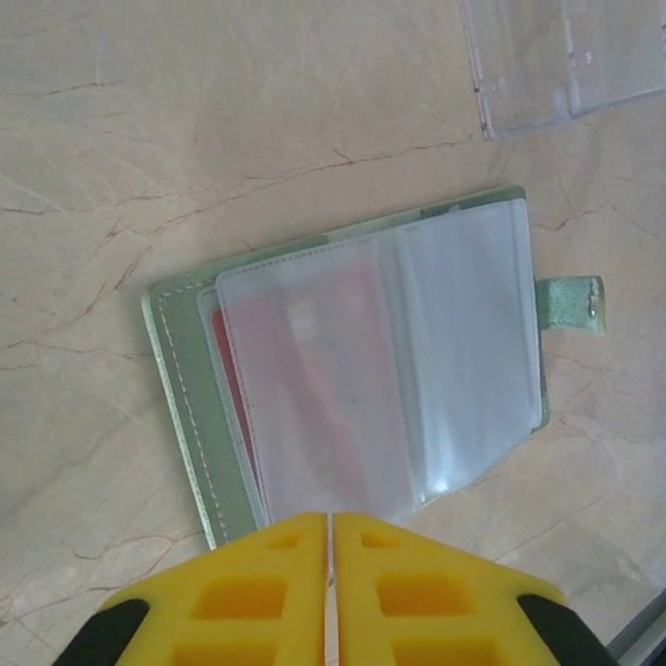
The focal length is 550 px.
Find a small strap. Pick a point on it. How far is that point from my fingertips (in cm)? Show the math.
Where the fingertips would meet: at (331, 540), depth ~ 9.3 cm
Small strap: at (570, 301), depth ~ 22.3 cm
Forward = object depth - fingertip depth = 22.3 - 9.3 = 13.0 cm
Right of the fingertips ~ 10.0 cm
Down from the fingertips ~ -4.9 cm
Straight-line distance = sqrt(forward**2 + right**2 + down**2) = sqrt(13.0**2 + 10.0**2 + (-4.9)**2) = 17.1 cm
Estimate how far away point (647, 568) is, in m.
0.341
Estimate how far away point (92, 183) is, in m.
0.123
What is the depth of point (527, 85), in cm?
22.2
